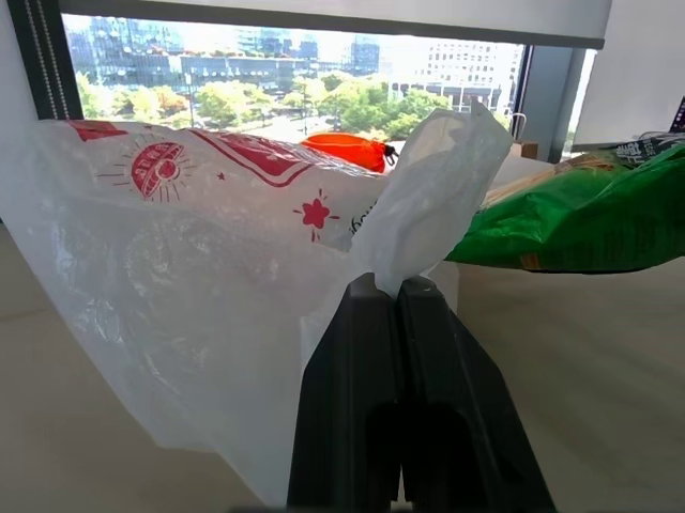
**Tell which is farther away: the spot at pixel (364,197) or the spot at pixel (414,139). Reply in plain English.**
Looks like the spot at pixel (364,197).

**Tell me the distance from the viewpoint to the spot at pixel (508,417). Reply in plain English.**
About 0.062 meters from the camera.

**I'm checking: the spot at pixel (231,237) further than 0.19 meters from the camera? Write 1 for yes and 0 for no.**
0

**Is the spot at pixel (309,294) less than 0.3 meters out from the lens? Write 1 for yes and 0 for no.**
1

**Could you tell me how far apart the spot at pixel (414,139) and the spot at pixel (364,197) really are? Reply in plain English.**
It's about 0.055 meters.

**Of the spot at pixel (456,231) and the spot at pixel (93,143), which has the smaller depth? Reply in plain English.**
The spot at pixel (456,231) sits closer.

**Find the distance between the spot at pixel (231,237) and the spot at pixel (456,231). Reply in plain English.**
Around 0.079 meters, point to point.

